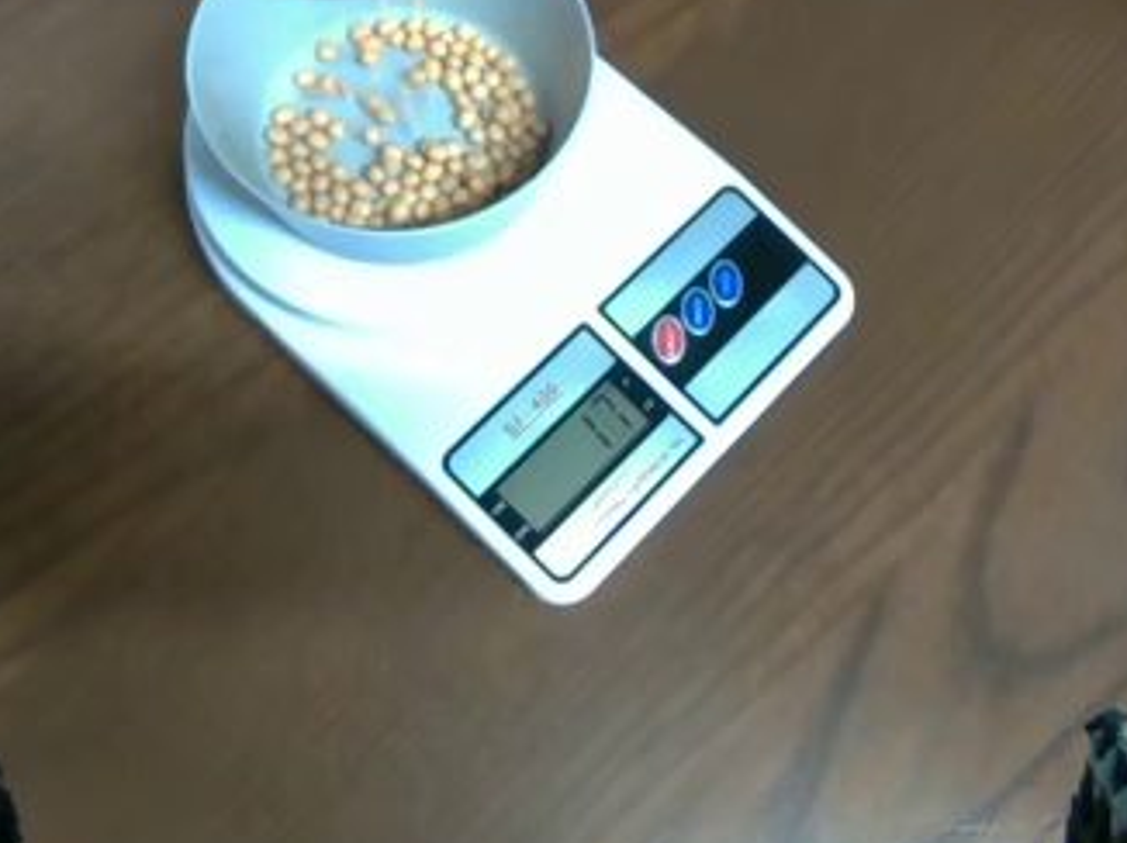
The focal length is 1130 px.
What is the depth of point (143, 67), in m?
0.421
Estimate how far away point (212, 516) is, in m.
0.366
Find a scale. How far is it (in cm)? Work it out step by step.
Pixel: (561, 357)
Opposite edges: (340, 399), (641, 89)
Size in pixels = √((641 - 340)² + (399 - 89)²) = 432 px
True size ≈ 15.3 cm
Distance from the camera = focal length · true size / size in pixels = 1130 · 15.3 / 432 = 40.0 cm
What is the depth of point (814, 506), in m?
0.376
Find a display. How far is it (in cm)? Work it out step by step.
Pixel: (610, 423)
Opposite edges: (520, 511), (632, 399)
Size in pixels = √((632 - 520)² + (511 - 399)²) = 158 px
True size ≈ 5.2 cm
Distance from the camera = focal length · true size / size in pixels = 1130 · 5.2 / 158 = 37.2 cm
